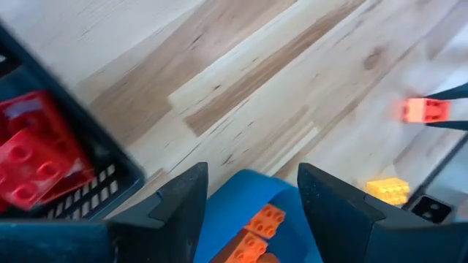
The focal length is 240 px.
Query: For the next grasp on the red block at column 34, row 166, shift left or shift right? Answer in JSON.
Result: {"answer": "left"}
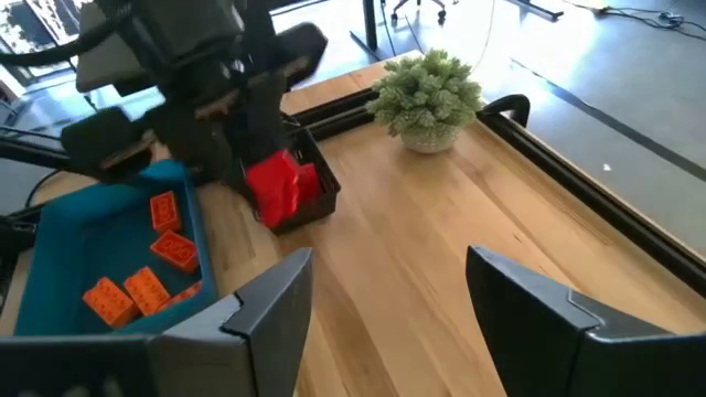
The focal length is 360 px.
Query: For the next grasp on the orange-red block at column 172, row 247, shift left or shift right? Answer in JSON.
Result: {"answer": "left"}
